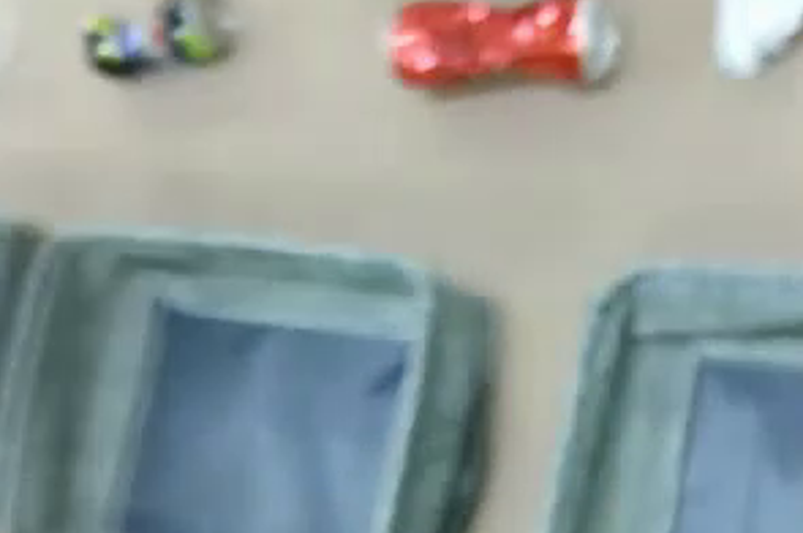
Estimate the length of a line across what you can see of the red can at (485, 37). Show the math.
Actual span ≈ 13.3 cm
Edge pixels: (387, 40), (619, 35)
Span in pixels = √((619 − 387)² + (40 − 35)²) = 232 px
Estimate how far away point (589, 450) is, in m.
0.448
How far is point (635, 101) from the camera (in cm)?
53.0
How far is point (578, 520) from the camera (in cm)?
44.8
